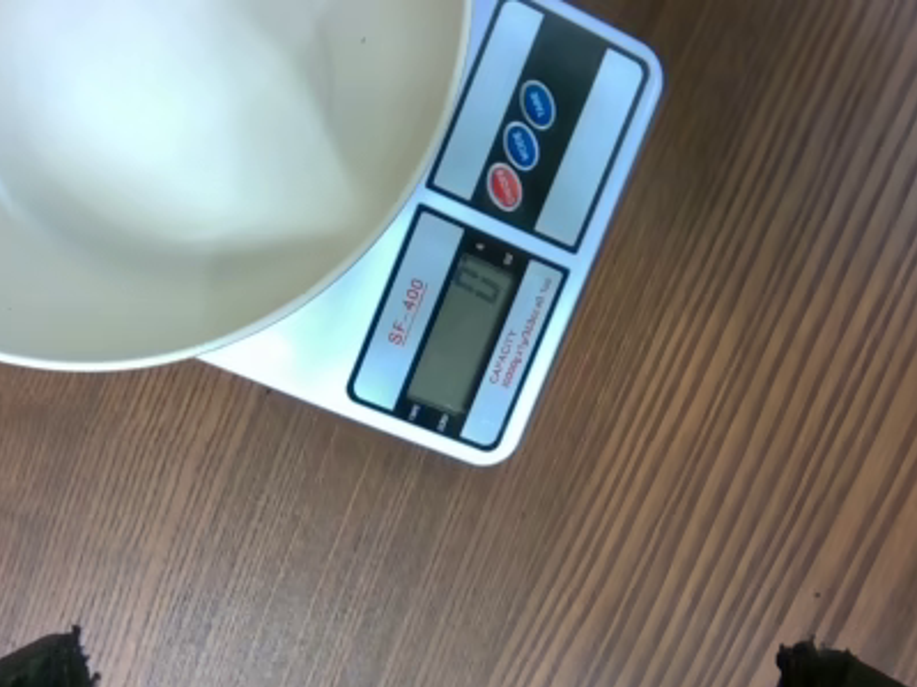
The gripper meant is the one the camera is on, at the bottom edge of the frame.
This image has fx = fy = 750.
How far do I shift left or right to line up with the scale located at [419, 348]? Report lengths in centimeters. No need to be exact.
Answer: left 1 cm
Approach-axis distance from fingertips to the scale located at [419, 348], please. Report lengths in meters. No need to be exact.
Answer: around 0.16 m
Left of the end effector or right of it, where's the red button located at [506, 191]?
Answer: right
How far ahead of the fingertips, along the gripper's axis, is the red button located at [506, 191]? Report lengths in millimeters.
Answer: around 184 mm
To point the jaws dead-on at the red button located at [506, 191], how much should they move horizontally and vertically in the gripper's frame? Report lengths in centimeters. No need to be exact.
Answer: right 2 cm; up 3 cm
